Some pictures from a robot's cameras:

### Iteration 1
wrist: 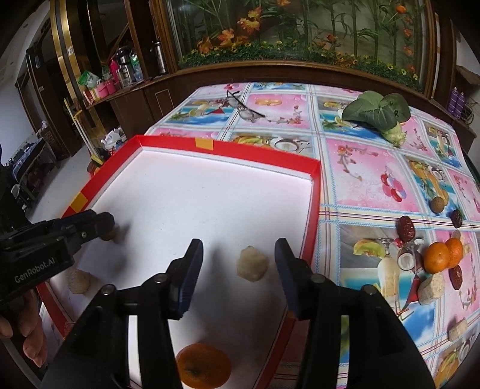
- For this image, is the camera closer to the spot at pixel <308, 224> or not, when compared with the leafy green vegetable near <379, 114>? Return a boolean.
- true
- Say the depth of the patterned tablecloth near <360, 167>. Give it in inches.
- 7.4 in
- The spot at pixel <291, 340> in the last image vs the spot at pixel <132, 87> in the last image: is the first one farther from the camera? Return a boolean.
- false
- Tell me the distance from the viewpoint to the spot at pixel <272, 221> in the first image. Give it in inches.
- 6.0 in

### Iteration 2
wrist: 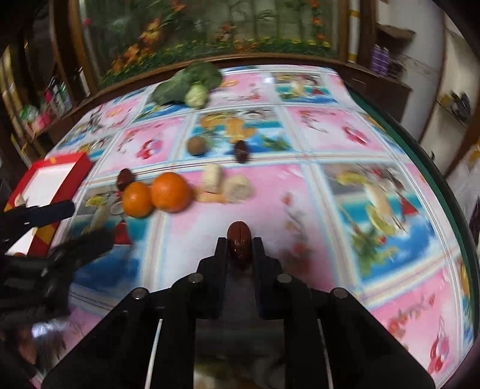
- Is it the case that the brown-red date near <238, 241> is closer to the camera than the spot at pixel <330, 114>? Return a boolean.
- true
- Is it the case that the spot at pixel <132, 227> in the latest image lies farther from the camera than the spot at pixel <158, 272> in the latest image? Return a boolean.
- true
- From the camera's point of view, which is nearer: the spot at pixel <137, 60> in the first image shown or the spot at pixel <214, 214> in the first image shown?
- the spot at pixel <214, 214> in the first image shown
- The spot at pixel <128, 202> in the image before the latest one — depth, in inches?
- 7.1 in
